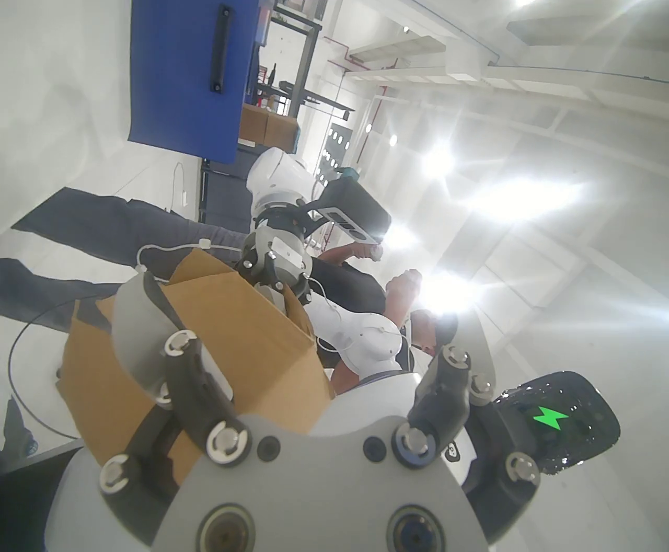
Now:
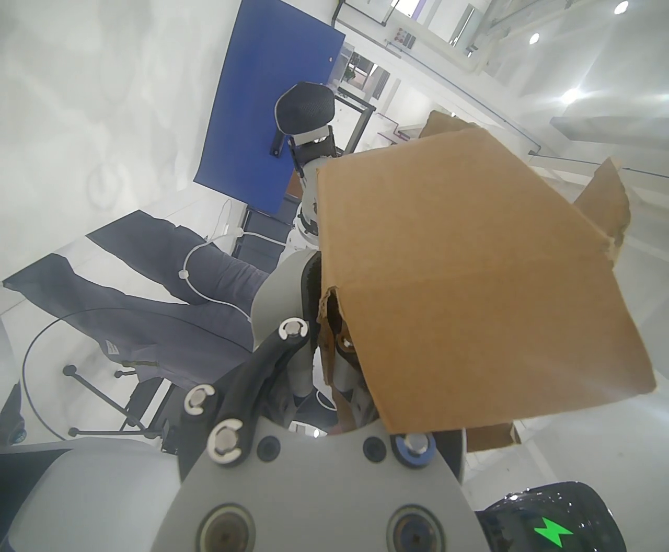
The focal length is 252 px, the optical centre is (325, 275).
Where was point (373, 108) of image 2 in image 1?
[318, 28]
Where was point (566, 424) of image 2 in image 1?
[540, 325]
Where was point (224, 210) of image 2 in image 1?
[177, 177]
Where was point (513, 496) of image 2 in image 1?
[506, 394]
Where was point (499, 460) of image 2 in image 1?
hidden
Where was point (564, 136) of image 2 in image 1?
[522, 42]
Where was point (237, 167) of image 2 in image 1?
[177, 114]
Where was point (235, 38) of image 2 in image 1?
out of view
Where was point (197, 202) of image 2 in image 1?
[144, 172]
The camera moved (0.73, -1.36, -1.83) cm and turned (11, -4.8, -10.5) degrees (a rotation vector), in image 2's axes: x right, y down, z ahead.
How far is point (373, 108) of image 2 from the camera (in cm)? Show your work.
In image 1: (318, 28)
Lens distortion: too large to triangulate
Depth ≈ 158.1 cm
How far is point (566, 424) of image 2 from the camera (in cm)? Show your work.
In image 1: (540, 325)
Lens distortion: too large to triangulate
Depth ≈ 317.1 cm
